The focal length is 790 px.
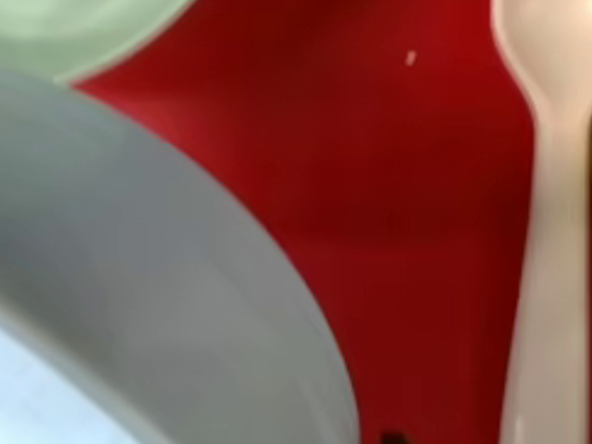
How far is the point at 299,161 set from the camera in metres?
0.19

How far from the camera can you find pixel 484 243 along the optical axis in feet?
0.63

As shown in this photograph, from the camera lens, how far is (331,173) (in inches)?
7.58

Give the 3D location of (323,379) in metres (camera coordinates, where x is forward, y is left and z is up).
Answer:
(0.087, -0.003, -0.017)

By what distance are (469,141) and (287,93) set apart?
0.04m

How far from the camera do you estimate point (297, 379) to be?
8.1 cm

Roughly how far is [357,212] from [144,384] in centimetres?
13.4

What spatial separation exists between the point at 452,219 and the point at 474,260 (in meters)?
0.01

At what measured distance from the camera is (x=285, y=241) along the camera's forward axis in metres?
0.20

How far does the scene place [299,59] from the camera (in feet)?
0.62

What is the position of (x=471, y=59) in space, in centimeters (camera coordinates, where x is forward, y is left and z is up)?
(18.4, -4.2, 3.9)

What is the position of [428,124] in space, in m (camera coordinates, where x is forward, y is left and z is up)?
(0.188, -0.032, 0.023)

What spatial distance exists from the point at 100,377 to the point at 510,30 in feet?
0.47

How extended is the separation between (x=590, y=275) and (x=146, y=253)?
144 mm

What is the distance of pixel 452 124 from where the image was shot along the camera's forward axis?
0.19 metres

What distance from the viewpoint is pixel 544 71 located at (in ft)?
0.57

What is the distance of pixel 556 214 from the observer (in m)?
0.18

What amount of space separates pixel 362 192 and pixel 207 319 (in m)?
0.12
